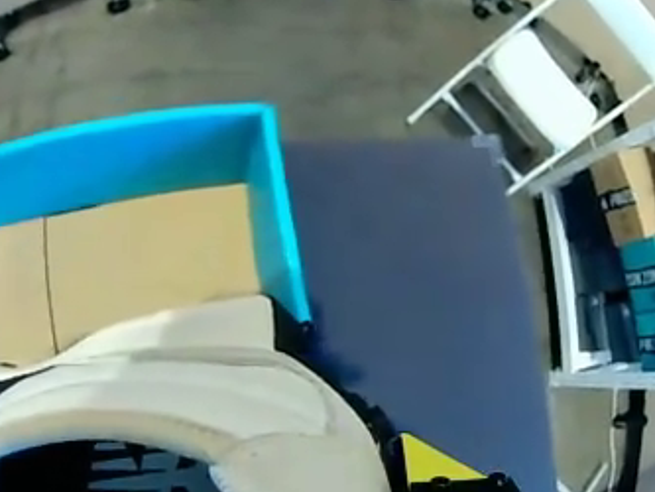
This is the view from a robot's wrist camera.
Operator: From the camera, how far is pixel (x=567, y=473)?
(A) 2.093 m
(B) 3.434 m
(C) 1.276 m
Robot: C
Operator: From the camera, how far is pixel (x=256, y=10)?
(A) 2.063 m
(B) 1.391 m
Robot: B
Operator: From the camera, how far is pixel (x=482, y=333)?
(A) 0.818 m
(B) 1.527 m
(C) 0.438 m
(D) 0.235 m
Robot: C
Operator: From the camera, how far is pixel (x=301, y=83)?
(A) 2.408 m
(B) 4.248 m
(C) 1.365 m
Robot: C
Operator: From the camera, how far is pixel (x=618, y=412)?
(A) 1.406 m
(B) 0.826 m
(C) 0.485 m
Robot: A
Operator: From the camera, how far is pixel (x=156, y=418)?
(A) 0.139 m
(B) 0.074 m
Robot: B
